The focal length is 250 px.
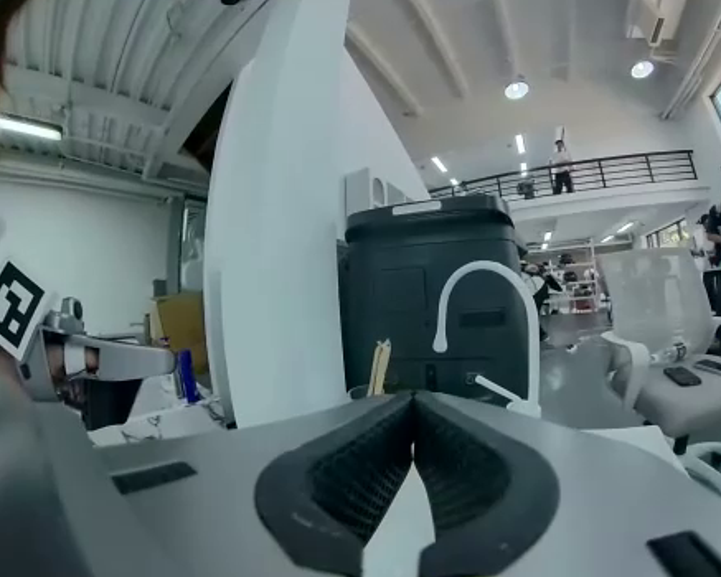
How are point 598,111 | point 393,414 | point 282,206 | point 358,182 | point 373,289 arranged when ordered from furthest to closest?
point 598,111 → point 358,182 → point 373,289 → point 282,206 → point 393,414

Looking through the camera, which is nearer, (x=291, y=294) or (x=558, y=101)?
(x=291, y=294)

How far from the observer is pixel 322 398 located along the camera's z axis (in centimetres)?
64.7

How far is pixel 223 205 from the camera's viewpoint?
134.2cm

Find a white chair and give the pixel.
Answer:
(673, 327)

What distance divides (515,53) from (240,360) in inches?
249.16

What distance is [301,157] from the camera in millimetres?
619

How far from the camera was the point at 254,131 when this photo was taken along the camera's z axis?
0.58 m

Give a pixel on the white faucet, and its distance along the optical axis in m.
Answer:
(532, 345), 0.310 m

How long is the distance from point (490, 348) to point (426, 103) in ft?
21.23

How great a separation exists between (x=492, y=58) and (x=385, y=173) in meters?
4.19

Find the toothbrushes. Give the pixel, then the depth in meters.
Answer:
(380, 368), 0.501 meters

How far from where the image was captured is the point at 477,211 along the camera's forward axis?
0.57 meters

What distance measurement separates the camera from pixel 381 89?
14.549 feet

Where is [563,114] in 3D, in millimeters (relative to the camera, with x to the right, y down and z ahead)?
(4273, -3844, 3531)

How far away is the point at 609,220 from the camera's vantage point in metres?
3.58

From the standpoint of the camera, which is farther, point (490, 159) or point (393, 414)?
point (490, 159)

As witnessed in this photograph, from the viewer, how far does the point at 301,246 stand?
623 mm

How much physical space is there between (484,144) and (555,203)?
7.278 ft

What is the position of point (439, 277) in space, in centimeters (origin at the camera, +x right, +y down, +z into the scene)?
(20.8, -2.7, 63.3)
